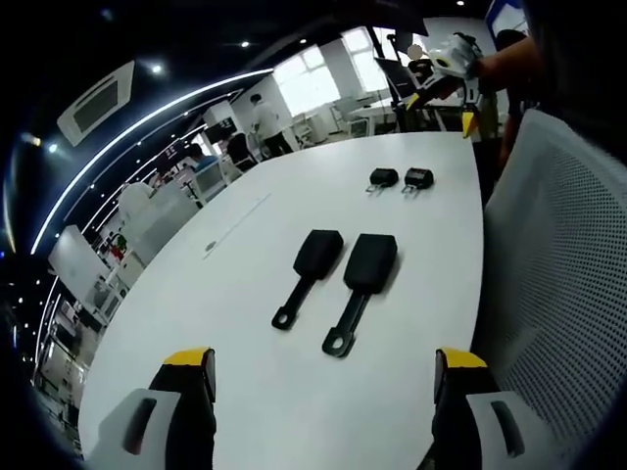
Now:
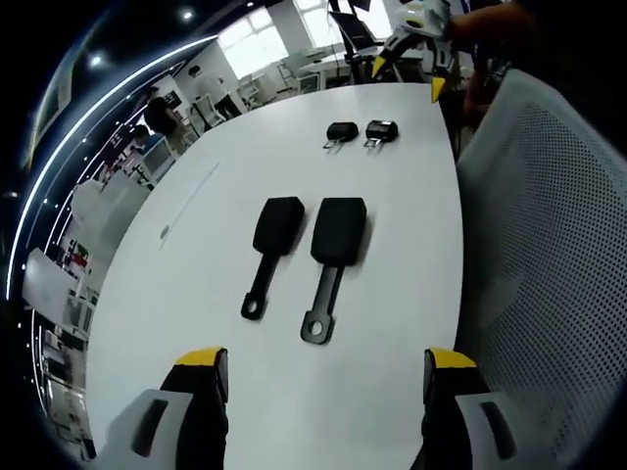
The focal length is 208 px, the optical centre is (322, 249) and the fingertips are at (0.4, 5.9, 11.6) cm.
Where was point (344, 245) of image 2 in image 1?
[373, 275]
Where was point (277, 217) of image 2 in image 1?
[318, 246]
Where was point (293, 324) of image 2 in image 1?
[317, 337]
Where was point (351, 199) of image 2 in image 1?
[384, 236]
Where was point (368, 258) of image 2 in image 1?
[394, 287]
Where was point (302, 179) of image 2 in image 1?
[343, 216]
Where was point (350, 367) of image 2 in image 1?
[363, 381]
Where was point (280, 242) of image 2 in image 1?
[318, 268]
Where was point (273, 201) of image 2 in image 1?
[316, 232]
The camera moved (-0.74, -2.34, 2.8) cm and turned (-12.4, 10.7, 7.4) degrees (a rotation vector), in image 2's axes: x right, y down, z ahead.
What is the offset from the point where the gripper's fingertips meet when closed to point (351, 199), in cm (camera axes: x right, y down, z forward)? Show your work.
Match in image 1: (384, 236)
Lens distortion: small
Corrected for the turn = (384, 236) rotated by (12.4, -10.7, -7.4) degrees = (340, 185)
Disparity in y = 185 − 199 = -14 px
Pixels from centre = 185 − 249 = -64 px
Depth = (focal length × move down − pixels from centre × move ahead) ÷ disparity = (208 × (-2.34) − (-64) × 2.8) ÷ (-14) = (-486.72 − (-179.2)) ÷ (-14) = -307.52 ÷ (-14) = 22.0 cm
Right of the camera = (x − centre x) × depth ÷ focal length = (351 − 322) × 22.0 ÷ 208 = 3.1 cm
Down from the camera = (y − centre y) × depth ÷ focal length = (199 − 249) × 22.0 ÷ 208 = -5.3 cm
Offset = (right, down, depth) − fingertips = (3.1, -5.3, 22.0) − (0.4, 5.9, 11.6) = (2.7, -11.2, 10.4) cm
If I closed now, would that point be between the fingertips? no
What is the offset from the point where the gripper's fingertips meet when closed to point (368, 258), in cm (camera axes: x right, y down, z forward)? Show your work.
Match in image 1: (394, 287)
Lens distortion: too large to triangulate
Depth by eye ≈ 21.2 cm
Right of the camera = (x − centre x) × depth ÷ focal length = (368 − 322) × 21.2 ÷ 208 = 4.7 cm
Down from the camera = (y − centre y) × depth ÷ focal length = (258 − 249) × 21.2 ÷ 208 = 0.9 cm
Offset = (right, down, depth) − fingertips = (4.7, 0.9, 21.2) − (0.4, 5.9, 11.6) = (4.3, -5.0, 9.6) cm
If I closed now, would that point be between the fingertips? no
